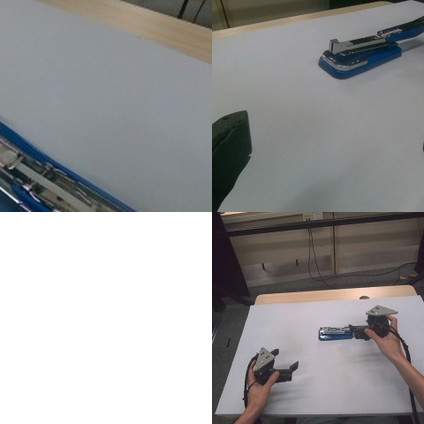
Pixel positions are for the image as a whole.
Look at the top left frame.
**Question:** If I'm looking through this camera, how far away is the spot at pixel 192,27 (m)?
**Answer:** 0.385 m

**Question:** Tell me how far into the scene the blue stapler seen at 64,209 sits, measured from the camera. [m]
**Answer:** 0.144 m

**Question:** Could you estimate how far the spot at pixel 61,171 is from the camera (m)?
**Answer:** 0.159 m

**Question:** How far off is the spot at pixel 55,184 from whoever took this picture (m)?
**Answer:** 0.153 m

**Question:** Would you say the spot at pixel 138,171 lies more than 0.083 m from where the camera is? Reply YES or NO.
**Answer:** YES

